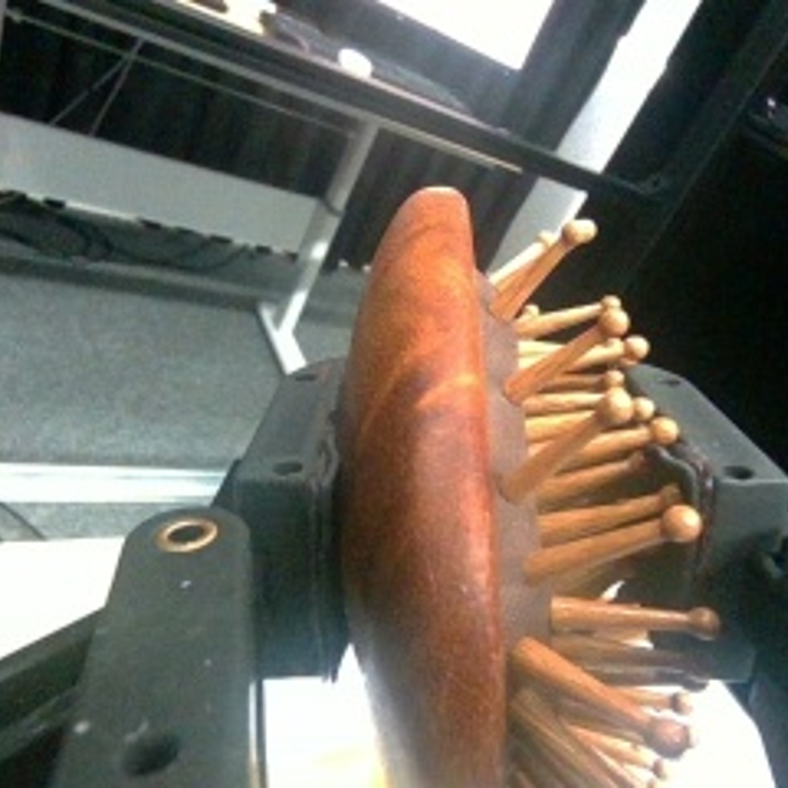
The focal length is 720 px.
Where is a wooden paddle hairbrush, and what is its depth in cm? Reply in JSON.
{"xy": [484, 638], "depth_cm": 6.6}
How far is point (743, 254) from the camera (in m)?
1.288
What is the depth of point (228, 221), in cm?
165.3
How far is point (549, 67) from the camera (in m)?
2.128
